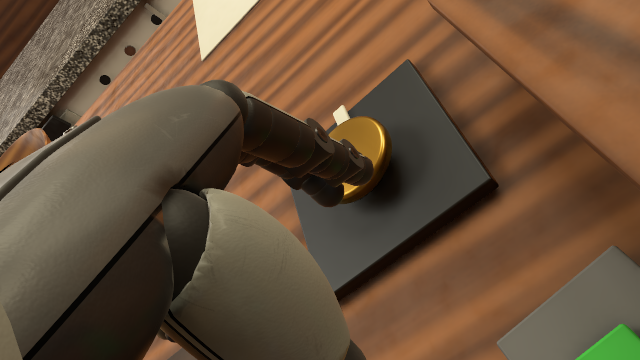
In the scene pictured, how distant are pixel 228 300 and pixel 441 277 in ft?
0.985

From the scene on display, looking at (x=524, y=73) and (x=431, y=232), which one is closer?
(x=524, y=73)

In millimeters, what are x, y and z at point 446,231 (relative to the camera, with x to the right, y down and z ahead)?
(91, 37, 368)

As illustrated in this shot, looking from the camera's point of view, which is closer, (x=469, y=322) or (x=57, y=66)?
(x=469, y=322)

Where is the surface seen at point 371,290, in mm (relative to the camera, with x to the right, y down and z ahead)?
(39, 85, 391)

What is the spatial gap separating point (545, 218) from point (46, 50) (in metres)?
1.865

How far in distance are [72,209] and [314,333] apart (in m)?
0.041

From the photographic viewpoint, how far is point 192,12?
930 millimetres

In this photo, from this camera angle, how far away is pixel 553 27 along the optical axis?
28.3 cm

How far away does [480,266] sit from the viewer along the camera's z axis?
1.112ft

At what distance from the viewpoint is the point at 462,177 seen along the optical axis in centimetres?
36.2

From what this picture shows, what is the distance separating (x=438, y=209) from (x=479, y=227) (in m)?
0.030

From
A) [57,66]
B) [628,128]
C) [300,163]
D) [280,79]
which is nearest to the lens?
[300,163]

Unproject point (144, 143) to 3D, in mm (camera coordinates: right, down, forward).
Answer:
(-28, -6, 81)

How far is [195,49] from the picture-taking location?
2.767ft

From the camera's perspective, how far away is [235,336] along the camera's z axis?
0.253 feet

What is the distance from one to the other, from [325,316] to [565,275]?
0.857ft

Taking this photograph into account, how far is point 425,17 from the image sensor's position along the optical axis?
485 mm

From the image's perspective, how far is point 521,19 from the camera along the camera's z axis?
302mm

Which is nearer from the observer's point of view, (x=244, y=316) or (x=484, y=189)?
(x=244, y=316)

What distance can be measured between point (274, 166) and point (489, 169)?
0.780 ft

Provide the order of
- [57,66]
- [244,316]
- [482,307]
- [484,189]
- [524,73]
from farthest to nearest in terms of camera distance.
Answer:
[57,66]
[484,189]
[482,307]
[524,73]
[244,316]

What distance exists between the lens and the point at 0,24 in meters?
2.296
